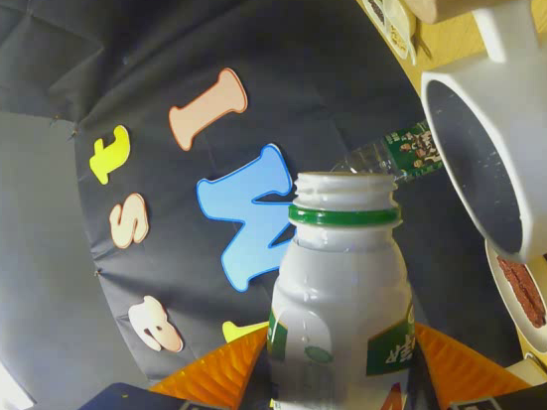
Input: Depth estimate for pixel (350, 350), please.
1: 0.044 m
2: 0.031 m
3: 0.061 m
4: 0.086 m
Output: 4
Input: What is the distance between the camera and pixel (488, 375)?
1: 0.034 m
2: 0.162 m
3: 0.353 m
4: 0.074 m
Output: 4
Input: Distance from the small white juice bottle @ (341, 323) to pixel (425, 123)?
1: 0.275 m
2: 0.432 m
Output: 1
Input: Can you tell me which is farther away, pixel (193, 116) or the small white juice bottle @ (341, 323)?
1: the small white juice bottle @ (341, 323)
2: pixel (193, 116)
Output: 2
